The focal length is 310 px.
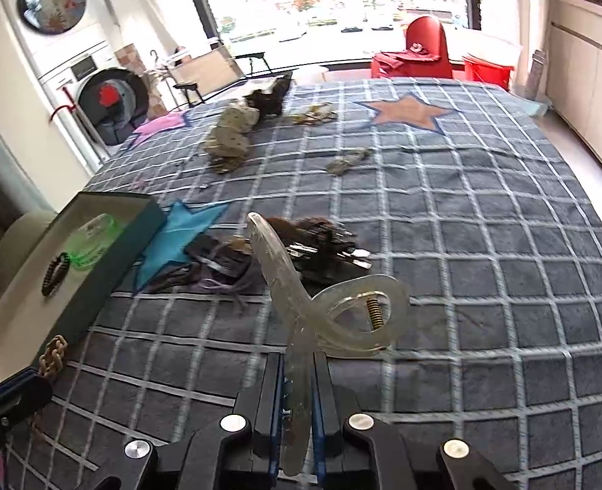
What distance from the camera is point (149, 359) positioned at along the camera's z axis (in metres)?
0.207

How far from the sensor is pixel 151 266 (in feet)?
0.908

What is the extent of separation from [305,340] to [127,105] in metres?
2.039

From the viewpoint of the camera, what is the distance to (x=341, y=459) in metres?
0.064

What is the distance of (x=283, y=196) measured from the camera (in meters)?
0.303

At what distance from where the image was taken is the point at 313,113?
16.74 inches

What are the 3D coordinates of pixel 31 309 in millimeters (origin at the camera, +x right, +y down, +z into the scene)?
(-342, 68, 280)

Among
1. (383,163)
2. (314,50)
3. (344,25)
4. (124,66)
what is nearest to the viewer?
(383,163)

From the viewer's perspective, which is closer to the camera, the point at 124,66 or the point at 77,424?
the point at 77,424

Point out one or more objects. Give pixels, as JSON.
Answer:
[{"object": "clear hair clip", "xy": [332, 303]}]

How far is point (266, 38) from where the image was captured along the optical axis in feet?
6.141

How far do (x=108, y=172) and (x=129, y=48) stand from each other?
1813mm

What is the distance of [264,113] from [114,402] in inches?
16.38

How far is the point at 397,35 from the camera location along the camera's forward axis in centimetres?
171.0

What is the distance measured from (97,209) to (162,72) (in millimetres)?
1712

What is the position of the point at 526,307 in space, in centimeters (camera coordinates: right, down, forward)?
(15.8, 3.8, 17.3)

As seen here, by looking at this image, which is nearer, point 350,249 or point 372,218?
point 350,249

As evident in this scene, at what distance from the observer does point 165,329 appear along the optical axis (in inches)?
8.77
